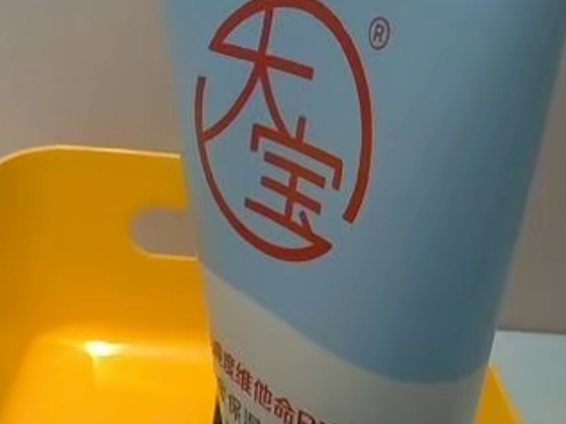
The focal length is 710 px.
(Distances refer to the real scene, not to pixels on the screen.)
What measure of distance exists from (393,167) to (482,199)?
1.1cm

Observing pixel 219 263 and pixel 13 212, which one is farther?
pixel 13 212

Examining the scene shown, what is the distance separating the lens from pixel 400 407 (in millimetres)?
98

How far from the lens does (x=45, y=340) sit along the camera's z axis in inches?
15.17

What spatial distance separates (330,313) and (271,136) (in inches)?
0.97

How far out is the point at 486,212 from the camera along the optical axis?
8.2 cm

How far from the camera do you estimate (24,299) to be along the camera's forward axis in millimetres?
365

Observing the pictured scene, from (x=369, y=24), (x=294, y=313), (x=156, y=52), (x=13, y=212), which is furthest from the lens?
(x=156, y=52)

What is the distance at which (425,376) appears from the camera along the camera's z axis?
3.74 inches

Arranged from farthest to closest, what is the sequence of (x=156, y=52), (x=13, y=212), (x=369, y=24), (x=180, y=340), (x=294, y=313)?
(x=180, y=340), (x=156, y=52), (x=13, y=212), (x=294, y=313), (x=369, y=24)

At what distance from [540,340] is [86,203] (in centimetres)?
30.5

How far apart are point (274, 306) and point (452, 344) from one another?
0.024 metres

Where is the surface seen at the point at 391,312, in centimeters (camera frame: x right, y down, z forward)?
(1.4, 1.3, 8.9)

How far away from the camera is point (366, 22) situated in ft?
0.238

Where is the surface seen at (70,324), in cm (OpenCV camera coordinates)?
(-11.8, 6.3, 39.0)

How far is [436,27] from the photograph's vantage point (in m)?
0.071

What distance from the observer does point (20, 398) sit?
352mm

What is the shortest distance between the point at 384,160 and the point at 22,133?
13.71 inches

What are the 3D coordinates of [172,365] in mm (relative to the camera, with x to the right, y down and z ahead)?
(-62, 87, 390)

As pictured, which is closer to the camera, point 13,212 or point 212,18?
point 212,18

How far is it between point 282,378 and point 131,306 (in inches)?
11.90

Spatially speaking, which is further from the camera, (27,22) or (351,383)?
(27,22)

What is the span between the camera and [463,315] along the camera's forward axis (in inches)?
3.54
